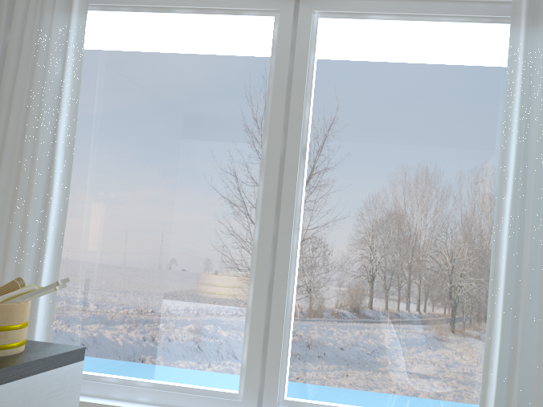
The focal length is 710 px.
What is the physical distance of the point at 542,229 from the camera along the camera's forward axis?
2825mm

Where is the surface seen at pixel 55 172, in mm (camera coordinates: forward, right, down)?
(3313, -990, -142)

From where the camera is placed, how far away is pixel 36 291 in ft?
6.62

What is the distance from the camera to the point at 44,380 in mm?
1975

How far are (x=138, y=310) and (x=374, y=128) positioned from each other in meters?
1.38

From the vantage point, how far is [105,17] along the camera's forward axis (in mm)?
3505

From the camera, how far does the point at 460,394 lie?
3.02m

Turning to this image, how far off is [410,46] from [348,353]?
1.40m

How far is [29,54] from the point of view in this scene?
3390 millimetres

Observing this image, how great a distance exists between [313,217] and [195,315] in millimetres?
702

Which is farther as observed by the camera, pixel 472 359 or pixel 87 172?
pixel 87 172

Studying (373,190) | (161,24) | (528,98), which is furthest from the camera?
(161,24)

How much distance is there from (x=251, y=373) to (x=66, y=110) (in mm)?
1482

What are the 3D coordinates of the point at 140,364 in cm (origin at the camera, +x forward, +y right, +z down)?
(333, -60, 74)

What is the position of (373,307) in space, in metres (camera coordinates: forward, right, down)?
(3.12, 0.45, 0.45)

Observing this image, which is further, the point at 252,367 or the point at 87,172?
the point at 87,172

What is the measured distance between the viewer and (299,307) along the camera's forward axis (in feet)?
10.5

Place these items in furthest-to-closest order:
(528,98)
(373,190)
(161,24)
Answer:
(161,24), (373,190), (528,98)

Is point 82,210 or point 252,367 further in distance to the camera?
point 82,210

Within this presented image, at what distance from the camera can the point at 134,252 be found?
3377mm

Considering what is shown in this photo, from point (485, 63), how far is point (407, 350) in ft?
4.30

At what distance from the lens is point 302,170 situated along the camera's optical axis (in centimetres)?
322

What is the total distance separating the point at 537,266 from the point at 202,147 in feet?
5.17
